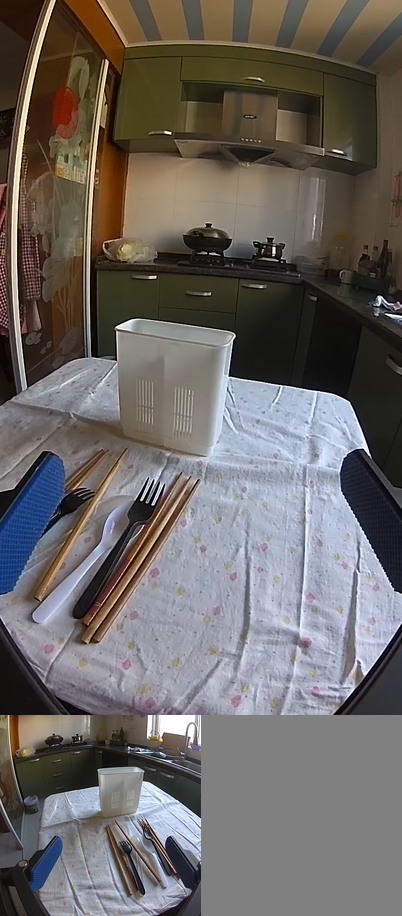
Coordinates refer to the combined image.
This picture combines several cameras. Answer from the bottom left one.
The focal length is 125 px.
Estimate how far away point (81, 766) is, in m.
1.93
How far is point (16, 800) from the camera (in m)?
1.30
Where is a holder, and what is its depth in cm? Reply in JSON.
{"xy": [120, 791], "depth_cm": 39.8}
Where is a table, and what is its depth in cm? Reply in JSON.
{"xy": [82, 889], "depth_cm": 21.6}
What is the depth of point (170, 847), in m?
0.09
